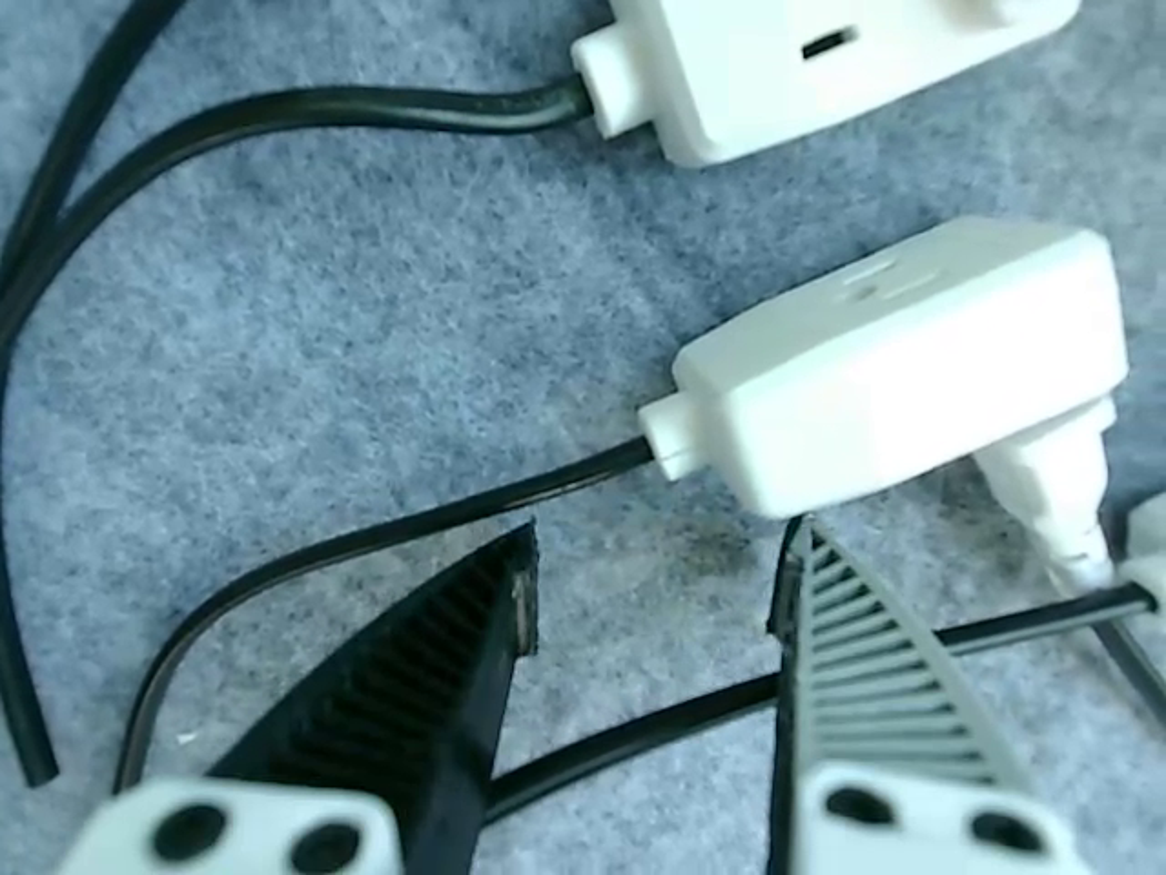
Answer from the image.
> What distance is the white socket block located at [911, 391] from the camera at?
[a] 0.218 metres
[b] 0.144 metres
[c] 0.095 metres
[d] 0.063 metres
[c] 0.095 metres
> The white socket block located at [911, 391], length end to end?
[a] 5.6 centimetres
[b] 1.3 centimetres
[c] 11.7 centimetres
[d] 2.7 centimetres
[a] 5.6 centimetres
